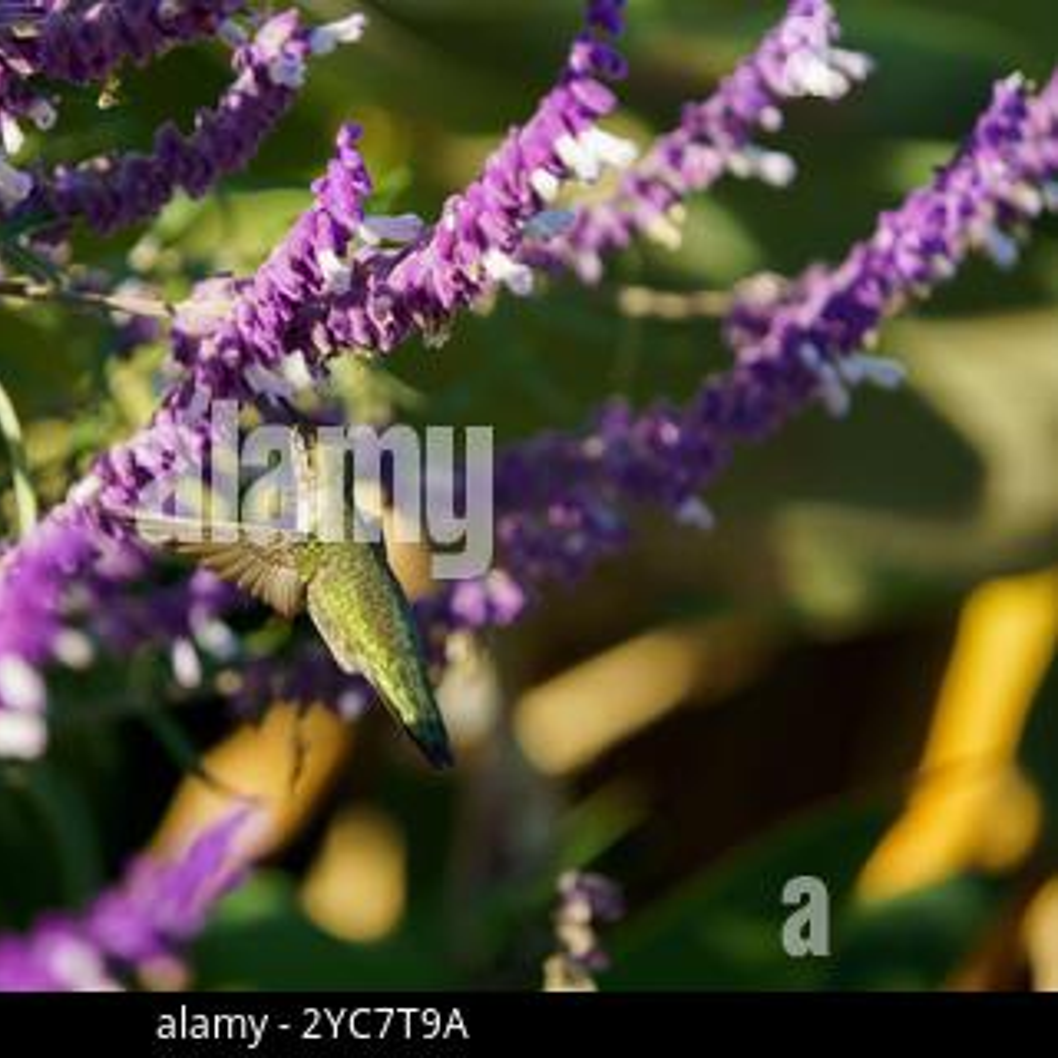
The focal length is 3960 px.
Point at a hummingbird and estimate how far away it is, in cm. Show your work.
Position in the image: (325, 583)
Endpoints: (153, 514), (451, 765)
Size in pixels = √((451 - 153)² + (765 - 514)²) = 390 px
Physical size ≈ 10.4 cm
Depth = focal length × physical size / size in pixels = 3960 × 10.4 / 390 = 105.6 cm
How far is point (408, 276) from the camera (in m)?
0.925
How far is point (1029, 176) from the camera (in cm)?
112.5
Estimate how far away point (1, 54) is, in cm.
98.0
